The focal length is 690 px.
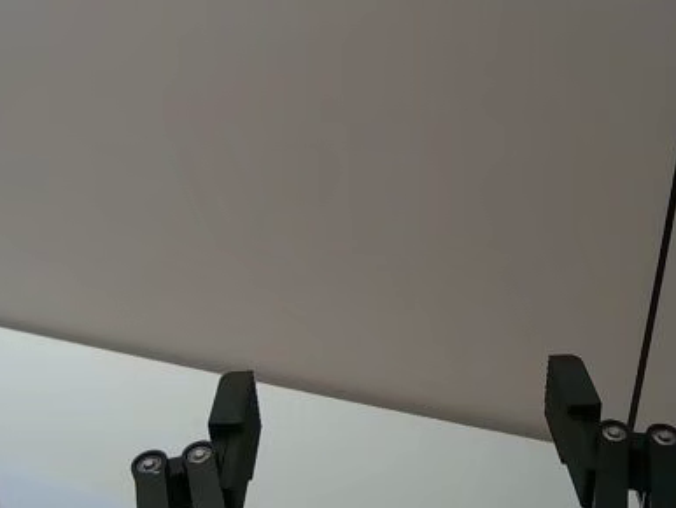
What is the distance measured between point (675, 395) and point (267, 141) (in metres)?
0.293

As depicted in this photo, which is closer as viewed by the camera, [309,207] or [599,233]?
[599,233]

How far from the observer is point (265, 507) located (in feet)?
1.360

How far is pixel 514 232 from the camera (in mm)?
398

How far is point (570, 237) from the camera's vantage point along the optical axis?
386mm

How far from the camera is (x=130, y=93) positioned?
0.453 meters

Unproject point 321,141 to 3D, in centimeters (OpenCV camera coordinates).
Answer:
(-1.0, -6.9, 41.7)

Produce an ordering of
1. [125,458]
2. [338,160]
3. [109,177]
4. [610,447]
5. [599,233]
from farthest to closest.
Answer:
1. [109,177]
2. [125,458]
3. [338,160]
4. [599,233]
5. [610,447]

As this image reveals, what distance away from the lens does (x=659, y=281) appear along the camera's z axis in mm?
379

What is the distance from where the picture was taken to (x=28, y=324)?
591 mm

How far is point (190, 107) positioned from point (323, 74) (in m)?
0.097

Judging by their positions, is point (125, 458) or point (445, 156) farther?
point (125, 458)

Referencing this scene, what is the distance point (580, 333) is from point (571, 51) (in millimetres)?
170

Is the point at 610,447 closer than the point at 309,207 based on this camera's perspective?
Yes

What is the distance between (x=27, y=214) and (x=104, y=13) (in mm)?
185

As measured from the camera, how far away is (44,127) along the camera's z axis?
494 mm

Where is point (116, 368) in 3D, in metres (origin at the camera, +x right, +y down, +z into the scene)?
(-0.163, 0.084, 0.527)

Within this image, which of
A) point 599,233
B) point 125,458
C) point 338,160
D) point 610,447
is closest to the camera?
point 610,447

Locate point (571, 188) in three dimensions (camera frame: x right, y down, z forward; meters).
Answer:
(0.129, -0.036, 0.372)

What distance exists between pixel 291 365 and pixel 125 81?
22.6cm

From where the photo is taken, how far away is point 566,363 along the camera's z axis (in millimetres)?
161

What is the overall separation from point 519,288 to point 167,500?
0.314 m

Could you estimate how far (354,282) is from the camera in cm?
45.6
